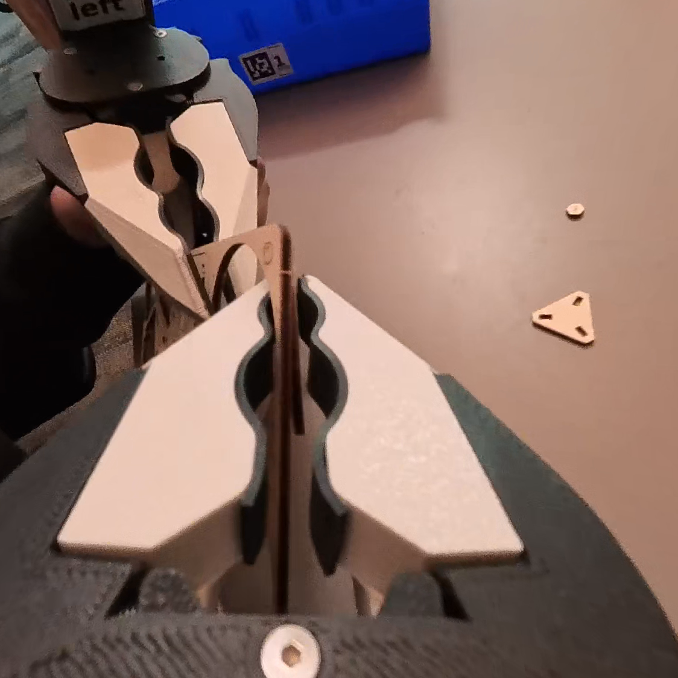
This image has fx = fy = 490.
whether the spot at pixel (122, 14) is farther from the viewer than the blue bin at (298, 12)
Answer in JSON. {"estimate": false}
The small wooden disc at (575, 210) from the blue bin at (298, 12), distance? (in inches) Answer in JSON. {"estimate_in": 9.8}
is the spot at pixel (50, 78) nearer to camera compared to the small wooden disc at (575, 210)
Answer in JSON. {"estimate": true}
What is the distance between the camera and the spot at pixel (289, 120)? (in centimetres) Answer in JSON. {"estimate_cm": 40.0}
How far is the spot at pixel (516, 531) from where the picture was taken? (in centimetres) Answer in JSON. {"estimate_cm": 7.0}
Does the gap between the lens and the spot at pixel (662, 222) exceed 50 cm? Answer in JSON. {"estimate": false}
